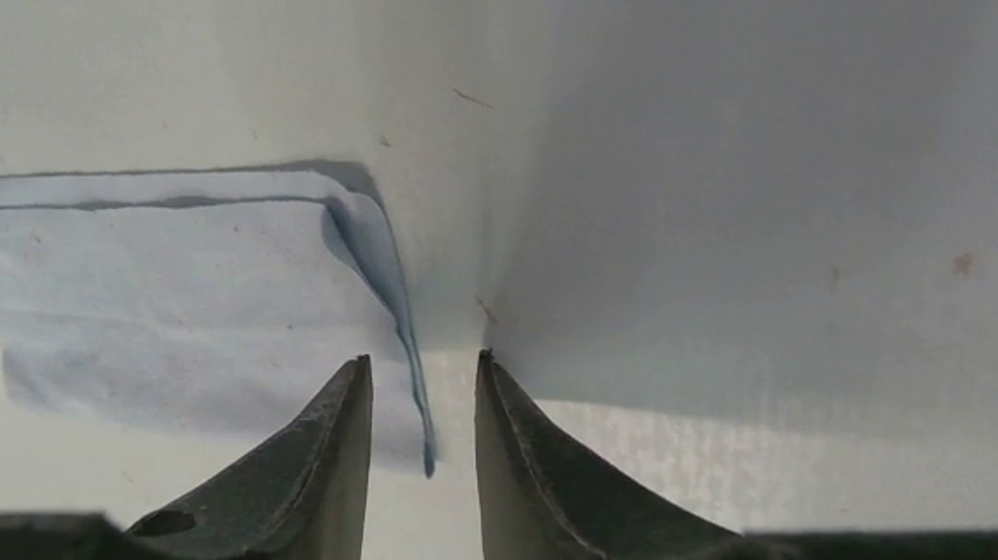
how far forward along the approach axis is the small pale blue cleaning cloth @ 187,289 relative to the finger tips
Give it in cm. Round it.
~3 centimeters

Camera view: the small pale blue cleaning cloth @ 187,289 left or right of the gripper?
left

